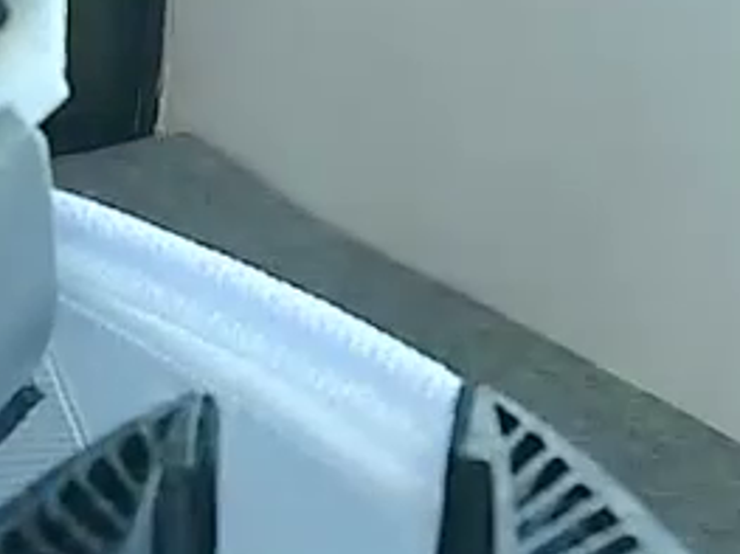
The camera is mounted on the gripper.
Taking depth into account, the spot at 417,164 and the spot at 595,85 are 113 mm apart.
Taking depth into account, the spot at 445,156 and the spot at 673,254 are 124 mm apart.
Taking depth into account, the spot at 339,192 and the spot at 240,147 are 81 mm apart.
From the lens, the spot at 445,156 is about 596 mm away.
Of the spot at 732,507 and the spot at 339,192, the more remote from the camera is the spot at 339,192.
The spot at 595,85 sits 527 mm from the camera.
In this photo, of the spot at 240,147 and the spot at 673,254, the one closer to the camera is the spot at 673,254.
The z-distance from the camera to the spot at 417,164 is 611 mm.
